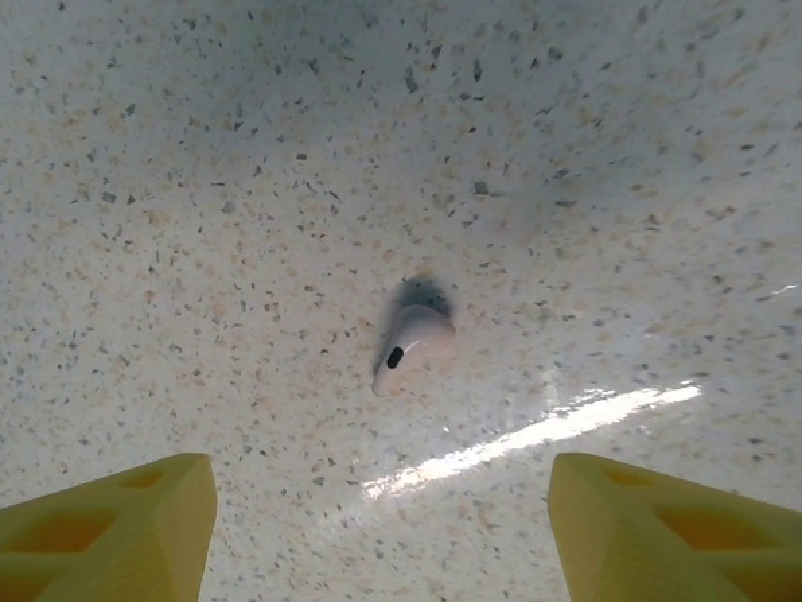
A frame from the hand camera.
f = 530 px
(1) Along the approach direction, how far is the loose earbud at <412, 337> past the fingertips? Use a full sentence.
Solution: Along the tool axis, the loose earbud at <412, 337> sits beyond the tool tip by 5.0 cm.
(2) Could you tell me how far to the left or right the loose earbud at <412, 337> is from the fingers? Use a full sentence.
Solution: The off-center distance of the loose earbud at <412, 337> from the gripper centerline is 0.9 cm to the right.
